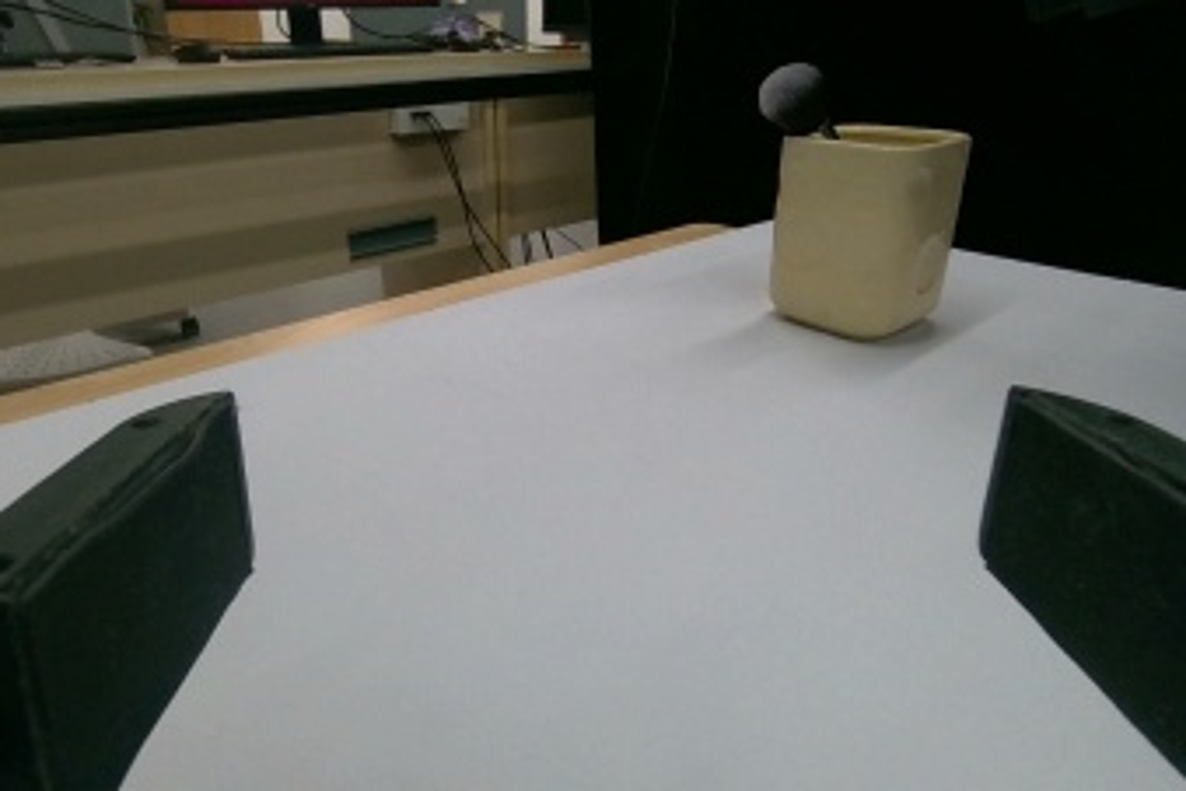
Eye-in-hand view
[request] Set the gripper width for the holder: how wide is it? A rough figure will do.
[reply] 10 centimetres
